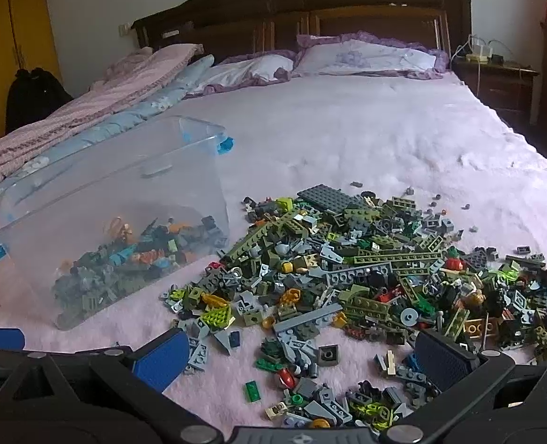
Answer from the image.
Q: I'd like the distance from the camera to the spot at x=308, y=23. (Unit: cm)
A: 172.1 centimetres
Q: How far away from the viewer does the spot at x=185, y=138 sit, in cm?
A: 45.8 centimetres
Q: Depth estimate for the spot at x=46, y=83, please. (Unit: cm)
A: 217.8 centimetres
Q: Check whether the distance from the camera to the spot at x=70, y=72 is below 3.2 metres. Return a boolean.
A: True
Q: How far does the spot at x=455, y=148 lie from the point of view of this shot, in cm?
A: 60.1 centimetres
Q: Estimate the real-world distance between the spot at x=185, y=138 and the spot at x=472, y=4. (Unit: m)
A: 1.929 metres
